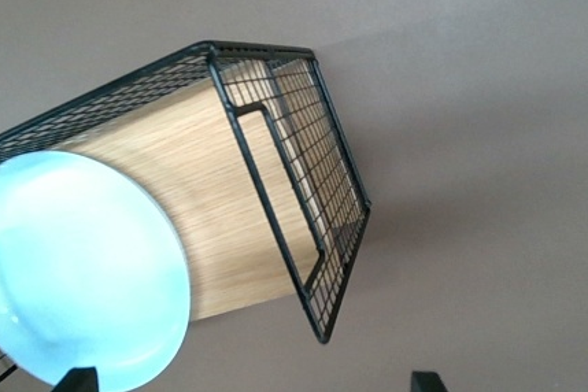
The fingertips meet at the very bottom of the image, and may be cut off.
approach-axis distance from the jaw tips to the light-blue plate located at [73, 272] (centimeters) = 22.8
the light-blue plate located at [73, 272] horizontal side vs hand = left
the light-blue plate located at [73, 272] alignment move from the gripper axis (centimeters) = left: 15.2, then down: 2.7
